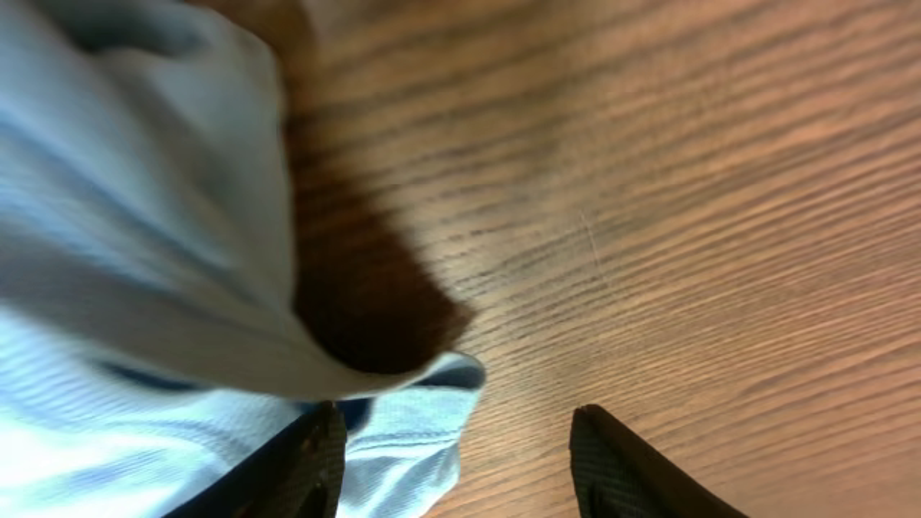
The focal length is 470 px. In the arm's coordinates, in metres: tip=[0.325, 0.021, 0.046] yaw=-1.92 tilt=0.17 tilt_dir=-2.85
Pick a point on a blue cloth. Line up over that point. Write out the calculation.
Blue cloth: at (110, 200)
Spot straight below the gripper: (439, 281)
Gap right in the picture ≈ -0.068 m
Gap up in the picture ≈ 0.039 m
Picture right, in the arm's axes = (cos(yaw), sin(yaw)) = (cos(-1.92), sin(-1.92)) = (-0.342, -0.940)
Picture up, in the arm's axes = (-sin(yaw), cos(yaw)) = (0.940, -0.342)
Move = gap right * picture right + gap up * picture up = -0.068 * (-0.342, -0.940) + 0.039 * (0.940, -0.342) = (0.060, 0.051) m
Target = tip + move = (0.325, 0.021) + (0.060, 0.051) = (0.385, 0.072) m
Length of the move = sqrt(0.060^2 + 0.051^2) = 0.079 m
Already lined up (within 0.02 m)? 0.079 >= 0.02, so no
